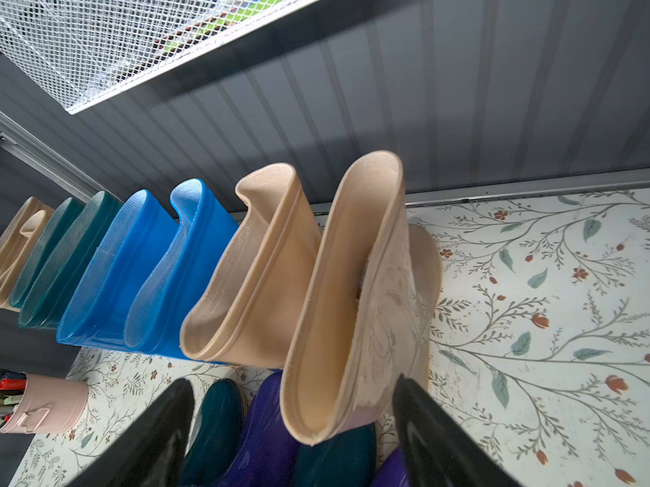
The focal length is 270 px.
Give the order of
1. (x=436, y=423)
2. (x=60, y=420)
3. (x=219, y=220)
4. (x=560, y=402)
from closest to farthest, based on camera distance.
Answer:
(x=436, y=423)
(x=219, y=220)
(x=560, y=402)
(x=60, y=420)

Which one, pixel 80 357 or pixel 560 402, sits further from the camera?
pixel 80 357

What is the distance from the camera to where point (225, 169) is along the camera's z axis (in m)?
0.545

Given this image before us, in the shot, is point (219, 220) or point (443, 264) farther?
point (443, 264)

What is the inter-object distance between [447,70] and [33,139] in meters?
0.830

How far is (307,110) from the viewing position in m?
0.407

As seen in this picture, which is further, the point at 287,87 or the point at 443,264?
the point at 443,264

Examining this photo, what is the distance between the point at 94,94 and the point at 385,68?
339 mm

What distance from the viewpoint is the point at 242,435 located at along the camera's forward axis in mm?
365

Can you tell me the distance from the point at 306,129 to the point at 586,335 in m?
0.426

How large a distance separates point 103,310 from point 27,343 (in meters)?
0.575

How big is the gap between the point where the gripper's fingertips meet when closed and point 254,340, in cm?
11.7

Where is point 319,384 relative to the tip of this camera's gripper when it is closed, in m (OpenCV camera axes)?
(0.005, 0.029, 0.069)

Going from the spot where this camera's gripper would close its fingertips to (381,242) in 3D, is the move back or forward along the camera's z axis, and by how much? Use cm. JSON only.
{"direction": "forward", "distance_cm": 6.9}

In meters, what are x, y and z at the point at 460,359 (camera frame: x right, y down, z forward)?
(0.165, 0.134, 0.362)

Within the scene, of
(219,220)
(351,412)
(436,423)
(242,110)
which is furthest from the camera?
(242,110)

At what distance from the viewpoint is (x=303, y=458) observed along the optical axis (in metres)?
0.315

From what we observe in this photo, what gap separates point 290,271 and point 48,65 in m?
0.318

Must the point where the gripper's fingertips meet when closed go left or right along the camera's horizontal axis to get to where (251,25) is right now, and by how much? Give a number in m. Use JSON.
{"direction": "left", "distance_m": 0.047}

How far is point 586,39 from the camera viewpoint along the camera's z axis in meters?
0.300

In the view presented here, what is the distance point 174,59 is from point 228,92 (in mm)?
177

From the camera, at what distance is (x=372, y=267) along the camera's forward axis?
0.519 feet

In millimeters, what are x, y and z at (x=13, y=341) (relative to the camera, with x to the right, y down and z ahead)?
(-684, 201, 531)

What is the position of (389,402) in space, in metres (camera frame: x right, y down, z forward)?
(0.044, 0.105, 0.201)

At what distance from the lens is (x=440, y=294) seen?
407 mm

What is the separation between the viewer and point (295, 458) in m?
0.332

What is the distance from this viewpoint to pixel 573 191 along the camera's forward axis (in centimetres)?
42.3
